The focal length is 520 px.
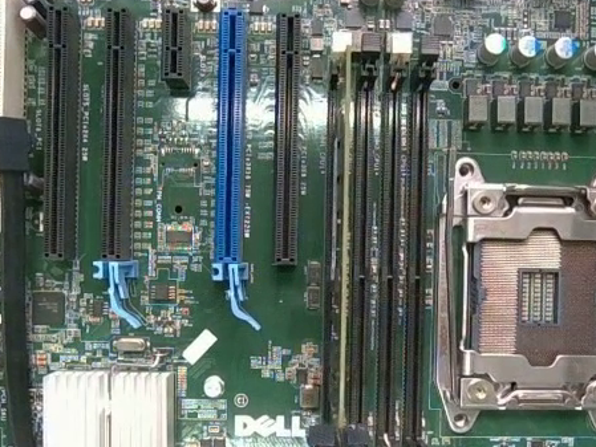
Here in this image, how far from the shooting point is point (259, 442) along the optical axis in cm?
18.9

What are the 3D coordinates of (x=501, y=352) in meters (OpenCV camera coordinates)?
(0.076, 0.048, 0.189)

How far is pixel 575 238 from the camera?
19.0cm

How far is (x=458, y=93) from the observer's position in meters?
0.200

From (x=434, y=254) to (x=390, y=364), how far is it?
44 mm

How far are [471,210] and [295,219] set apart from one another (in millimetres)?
65

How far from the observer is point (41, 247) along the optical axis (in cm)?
19.5

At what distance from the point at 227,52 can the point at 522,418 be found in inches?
6.84

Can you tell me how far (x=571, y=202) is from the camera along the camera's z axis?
195 mm

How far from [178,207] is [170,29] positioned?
6.3 cm

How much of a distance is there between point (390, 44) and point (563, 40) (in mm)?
66

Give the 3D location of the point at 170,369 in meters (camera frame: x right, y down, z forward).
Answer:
(-0.047, 0.054, 0.191)

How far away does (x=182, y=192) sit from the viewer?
196 millimetres

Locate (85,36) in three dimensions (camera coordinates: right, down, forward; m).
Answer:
(-0.079, -0.069, 0.201)

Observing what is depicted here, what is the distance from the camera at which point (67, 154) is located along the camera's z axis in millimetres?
194

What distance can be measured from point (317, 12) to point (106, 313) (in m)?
0.137

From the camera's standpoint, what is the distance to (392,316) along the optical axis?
0.626ft

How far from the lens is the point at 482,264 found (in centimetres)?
19.2
